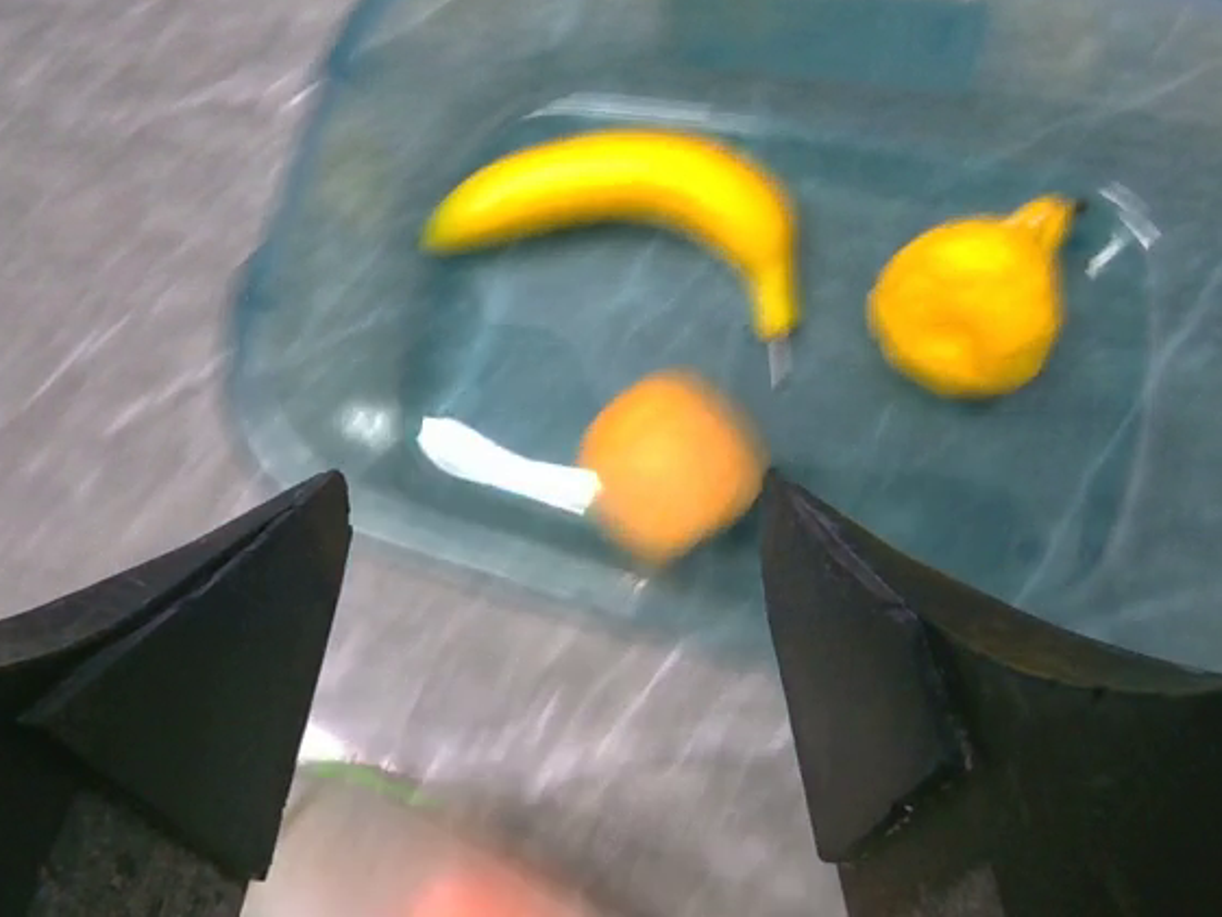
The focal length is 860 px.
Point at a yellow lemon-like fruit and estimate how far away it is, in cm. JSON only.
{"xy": [966, 301], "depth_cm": 29.2}
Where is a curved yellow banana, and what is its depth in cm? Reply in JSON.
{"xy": [617, 199], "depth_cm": 35.2}
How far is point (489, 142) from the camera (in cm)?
40.4
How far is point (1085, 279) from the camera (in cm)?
34.0
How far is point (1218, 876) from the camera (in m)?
0.046
